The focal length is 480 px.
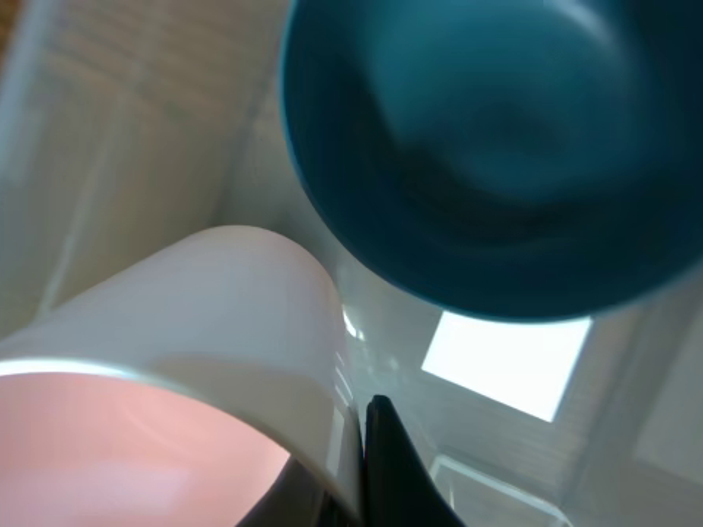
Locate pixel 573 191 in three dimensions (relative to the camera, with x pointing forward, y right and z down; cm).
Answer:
(21.6, 10.2, -3.3)

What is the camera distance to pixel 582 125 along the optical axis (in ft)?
0.71

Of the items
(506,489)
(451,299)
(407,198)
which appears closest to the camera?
(451,299)

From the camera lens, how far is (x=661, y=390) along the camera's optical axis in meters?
0.24

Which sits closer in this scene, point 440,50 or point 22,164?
point 440,50

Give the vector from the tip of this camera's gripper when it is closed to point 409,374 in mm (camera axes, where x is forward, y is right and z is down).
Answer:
(163, 32, 26)

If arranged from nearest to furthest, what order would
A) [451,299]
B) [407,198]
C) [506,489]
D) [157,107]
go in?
[451,299] < [407,198] < [506,489] < [157,107]

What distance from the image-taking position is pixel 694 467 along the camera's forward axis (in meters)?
0.24

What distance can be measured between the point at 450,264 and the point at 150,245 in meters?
0.18

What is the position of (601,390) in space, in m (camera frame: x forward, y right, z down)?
(0.243, 0.129, 0.065)

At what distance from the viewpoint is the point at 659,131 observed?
0.638 feet

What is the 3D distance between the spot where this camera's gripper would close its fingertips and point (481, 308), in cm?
8.2

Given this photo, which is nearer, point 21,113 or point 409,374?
point 409,374

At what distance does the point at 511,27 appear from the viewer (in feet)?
0.70

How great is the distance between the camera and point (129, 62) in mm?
281

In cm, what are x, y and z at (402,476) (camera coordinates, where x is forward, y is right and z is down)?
(6.7, 0.7, 3.0)

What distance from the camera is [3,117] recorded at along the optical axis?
0.968 feet

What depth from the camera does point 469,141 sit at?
22.6 centimetres

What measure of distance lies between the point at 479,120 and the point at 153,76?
19.1 cm

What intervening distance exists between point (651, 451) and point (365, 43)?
0.25 meters

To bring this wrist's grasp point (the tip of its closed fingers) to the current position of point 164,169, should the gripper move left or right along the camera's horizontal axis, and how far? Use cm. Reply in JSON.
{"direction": "left", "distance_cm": 11.0}

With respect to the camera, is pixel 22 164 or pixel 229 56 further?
pixel 22 164

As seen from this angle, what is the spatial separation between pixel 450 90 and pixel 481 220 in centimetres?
6.4

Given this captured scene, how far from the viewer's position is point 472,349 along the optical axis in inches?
9.93

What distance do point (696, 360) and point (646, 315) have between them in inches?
1.30

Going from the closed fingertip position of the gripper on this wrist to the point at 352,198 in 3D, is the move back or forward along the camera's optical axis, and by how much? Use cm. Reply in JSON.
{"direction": "forward", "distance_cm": 9.7}

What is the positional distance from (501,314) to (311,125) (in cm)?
9.8
